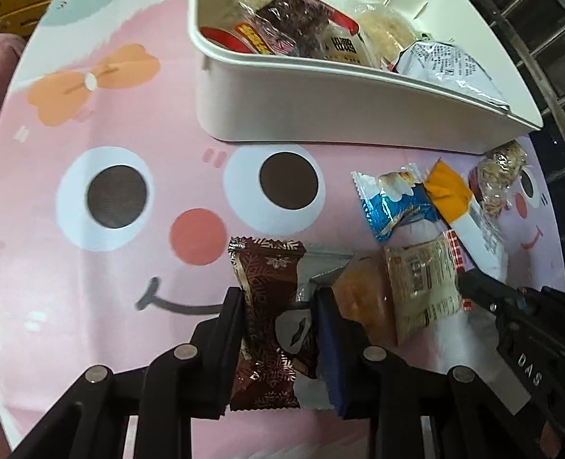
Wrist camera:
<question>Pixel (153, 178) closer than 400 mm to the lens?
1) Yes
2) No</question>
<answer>1</answer>
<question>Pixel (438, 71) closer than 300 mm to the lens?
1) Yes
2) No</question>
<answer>1</answer>
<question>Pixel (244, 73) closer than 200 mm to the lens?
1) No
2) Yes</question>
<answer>2</answer>
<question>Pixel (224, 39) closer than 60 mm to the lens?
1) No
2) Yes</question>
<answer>1</answer>
